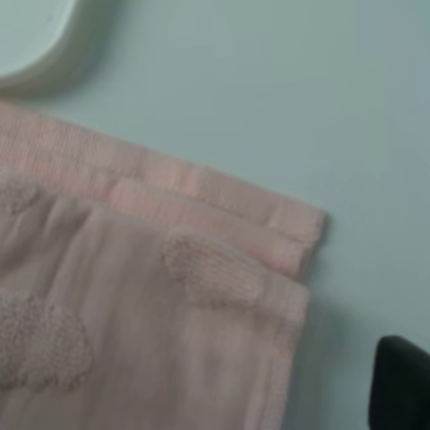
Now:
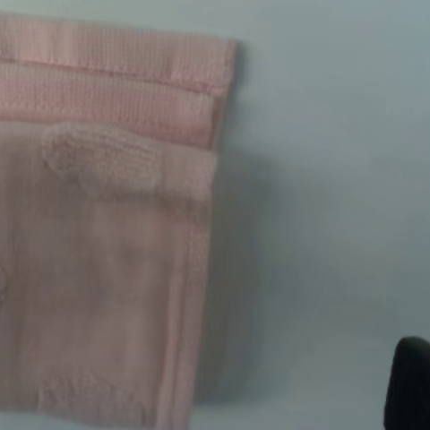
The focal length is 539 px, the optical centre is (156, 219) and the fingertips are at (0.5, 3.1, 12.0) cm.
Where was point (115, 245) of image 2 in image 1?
[201, 351]
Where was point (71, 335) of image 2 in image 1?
out of view
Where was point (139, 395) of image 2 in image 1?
out of view
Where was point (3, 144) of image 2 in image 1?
[133, 232]
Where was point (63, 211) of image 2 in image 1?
[163, 306]
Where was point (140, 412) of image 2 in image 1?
out of view
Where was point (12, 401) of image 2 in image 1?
out of view
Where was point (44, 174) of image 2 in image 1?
[157, 267]
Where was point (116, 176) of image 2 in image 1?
[221, 283]
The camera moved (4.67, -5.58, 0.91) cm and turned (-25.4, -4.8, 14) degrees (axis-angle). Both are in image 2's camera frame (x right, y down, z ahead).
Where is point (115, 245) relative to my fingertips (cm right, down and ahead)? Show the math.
In image 1: (201, 351)
Lens distortion: small
With the camera's turn undone = (201, 351) rotated by (25.4, 4.8, -14) degrees = (248, 90)
Shift in y = 90 − 245 = -155 px
Pixels from centre = 90 − 219 = -129 px
Depth = (focal length × move down − pixels from centre × move ahead) ÷ shift = (539 × (-5.58) − (-129) × 0.91) ÷ (-155) = (-3007.62 − (-117.39)) ÷ (-155) = -2890.23 ÷ (-155) = 18.6 cm
Right of the camera = (x − centre x) × depth ÷ focal length = (115 − 156) × 18.6 ÷ 539 = -1.4 cm
Down from the camera = (y − centre y) × depth ÷ focal length = (245 − 219) × 18.6 ÷ 539 = 0.9 cm
From the fingertips = (right, down, depth) − fingertips = (-1.4, 0.9, 18.6) − (0.5, 3.1, 12.0) = (-1.9, -2.2, 6.6) cm
Between the fingers? no
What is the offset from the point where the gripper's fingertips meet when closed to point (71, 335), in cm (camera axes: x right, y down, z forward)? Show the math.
In image 1: out of view, so can't triangulate
Estimated depth ≈ 18.3 cm
Right of the camera = (x − centre x) × depth ÷ focal length = (71 − 156) × 18.3 ÷ 539 = -2.9 cm
Down from the camera = (y − centre y) × depth ÷ focal length = (335 − 219) × 18.3 ÷ 539 = 3.9 cm
From the fingertips = (right, down, depth) − fingertips = (-2.9, 3.9, 18.3) − (0.5, 3.1, 12.0) = (-3.4, 0.8, 6.3) cm
Between the fingers? no
